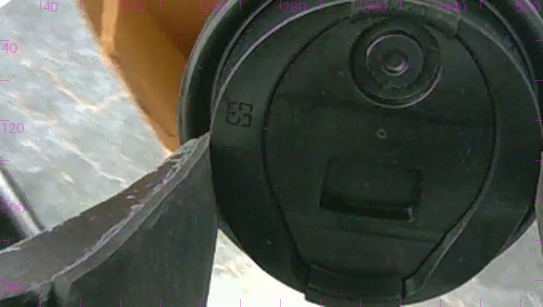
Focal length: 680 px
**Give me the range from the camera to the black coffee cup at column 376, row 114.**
About 0.139 metres from the camera.

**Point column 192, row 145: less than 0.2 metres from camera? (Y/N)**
Y

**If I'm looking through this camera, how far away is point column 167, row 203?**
0.113 metres from the camera.

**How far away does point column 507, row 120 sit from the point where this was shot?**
0.136 metres from the camera.

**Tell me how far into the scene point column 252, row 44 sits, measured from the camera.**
About 0.138 metres.

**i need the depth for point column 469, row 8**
Roughly 0.132 metres from the viewpoint.

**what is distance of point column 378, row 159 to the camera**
I'd say 0.143 metres.

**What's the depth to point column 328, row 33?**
Roughly 0.134 metres from the viewpoint.

